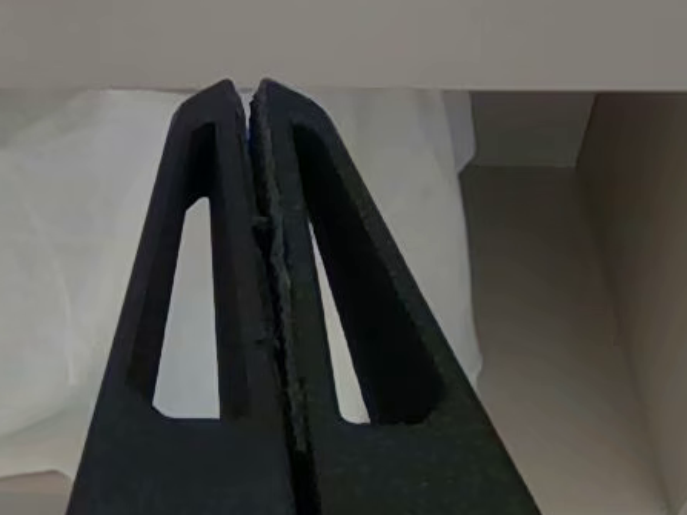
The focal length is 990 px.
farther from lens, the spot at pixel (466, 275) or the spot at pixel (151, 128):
The spot at pixel (466, 275).
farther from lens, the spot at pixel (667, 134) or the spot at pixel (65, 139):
The spot at pixel (667, 134).
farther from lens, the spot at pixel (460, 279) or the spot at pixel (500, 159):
The spot at pixel (500, 159).
